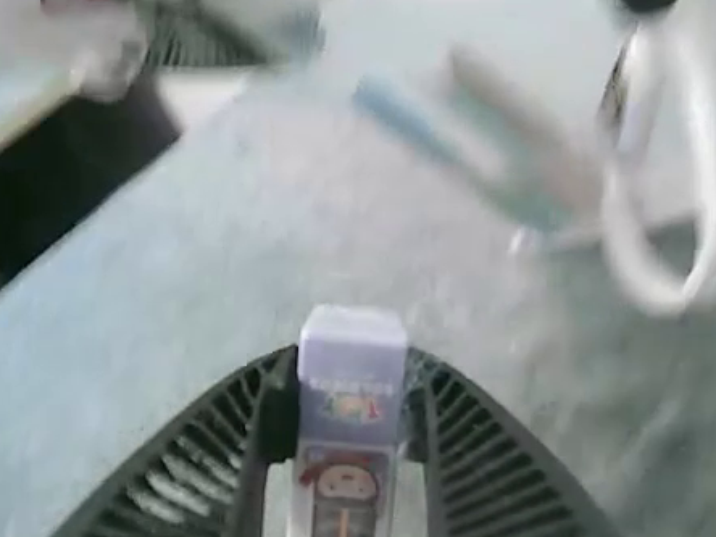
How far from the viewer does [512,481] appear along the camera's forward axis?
0.096 m

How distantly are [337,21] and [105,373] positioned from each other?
0.400 m

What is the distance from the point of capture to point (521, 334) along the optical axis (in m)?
0.303

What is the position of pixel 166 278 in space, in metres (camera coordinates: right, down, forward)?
(-0.123, 0.006, 0.477)

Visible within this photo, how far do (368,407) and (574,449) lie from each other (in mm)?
155

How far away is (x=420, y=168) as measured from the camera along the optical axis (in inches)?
17.03

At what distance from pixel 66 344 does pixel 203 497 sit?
41.8 cm

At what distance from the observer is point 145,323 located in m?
0.449

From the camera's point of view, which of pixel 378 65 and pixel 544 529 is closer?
pixel 544 529

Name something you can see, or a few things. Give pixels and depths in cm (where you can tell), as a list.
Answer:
- eraser [349,450]: 12.4 cm
- hanging white ring [684,207]

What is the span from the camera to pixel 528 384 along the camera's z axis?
28.3 centimetres

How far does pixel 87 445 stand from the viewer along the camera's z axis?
390 millimetres

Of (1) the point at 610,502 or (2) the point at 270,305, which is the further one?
(2) the point at 270,305

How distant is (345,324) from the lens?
12.5 cm

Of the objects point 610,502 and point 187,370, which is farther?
point 187,370

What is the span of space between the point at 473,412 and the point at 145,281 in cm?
40.8

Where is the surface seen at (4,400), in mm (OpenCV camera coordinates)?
(-217, 81, 465)

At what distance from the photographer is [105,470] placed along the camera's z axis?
1.211ft
